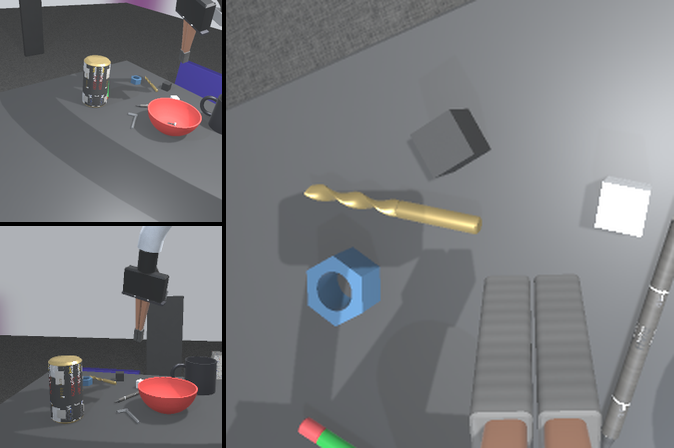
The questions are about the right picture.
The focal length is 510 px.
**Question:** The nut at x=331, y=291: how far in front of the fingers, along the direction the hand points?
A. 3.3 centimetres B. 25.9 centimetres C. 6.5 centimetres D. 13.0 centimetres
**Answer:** D

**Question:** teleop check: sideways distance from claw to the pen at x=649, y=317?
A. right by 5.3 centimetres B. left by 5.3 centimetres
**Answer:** A

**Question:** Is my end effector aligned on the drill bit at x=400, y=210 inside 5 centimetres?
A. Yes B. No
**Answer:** B

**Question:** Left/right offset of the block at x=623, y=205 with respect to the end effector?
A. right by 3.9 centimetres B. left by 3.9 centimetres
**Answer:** A

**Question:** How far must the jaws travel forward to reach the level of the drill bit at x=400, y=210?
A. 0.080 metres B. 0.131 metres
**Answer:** B

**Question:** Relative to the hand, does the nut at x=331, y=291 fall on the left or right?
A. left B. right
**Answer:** A

